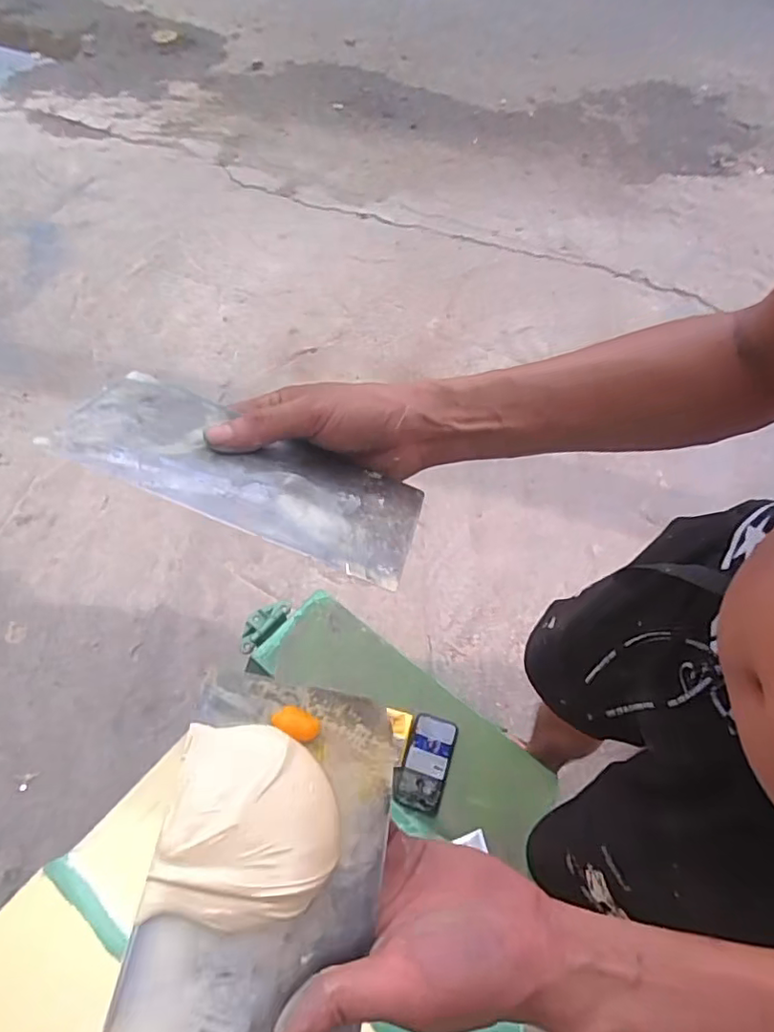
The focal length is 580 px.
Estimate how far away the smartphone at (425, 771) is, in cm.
95.6
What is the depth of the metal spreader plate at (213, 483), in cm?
33.0
